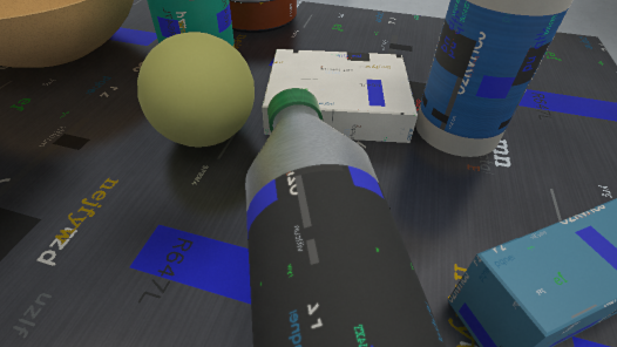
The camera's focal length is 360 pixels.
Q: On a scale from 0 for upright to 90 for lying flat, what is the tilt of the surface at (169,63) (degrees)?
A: 56
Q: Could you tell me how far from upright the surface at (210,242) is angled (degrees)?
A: 90
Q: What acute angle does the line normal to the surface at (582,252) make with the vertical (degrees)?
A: 0
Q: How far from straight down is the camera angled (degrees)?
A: 43
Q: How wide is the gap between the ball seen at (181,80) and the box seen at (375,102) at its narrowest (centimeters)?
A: 0.6
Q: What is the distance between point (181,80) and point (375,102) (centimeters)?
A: 11.6
